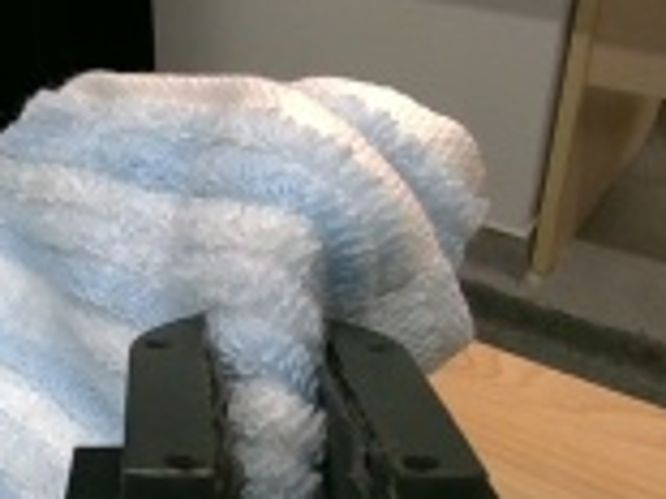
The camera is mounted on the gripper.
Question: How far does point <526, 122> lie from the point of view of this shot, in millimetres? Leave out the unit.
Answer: 1401

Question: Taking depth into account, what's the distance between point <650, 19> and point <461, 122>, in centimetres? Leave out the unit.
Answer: 27.6

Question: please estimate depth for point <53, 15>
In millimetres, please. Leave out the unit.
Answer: 1371

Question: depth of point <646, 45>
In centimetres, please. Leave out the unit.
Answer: 131.1

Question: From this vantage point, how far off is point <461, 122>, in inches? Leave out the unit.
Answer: 56.5

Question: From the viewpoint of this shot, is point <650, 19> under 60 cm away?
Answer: Nope.

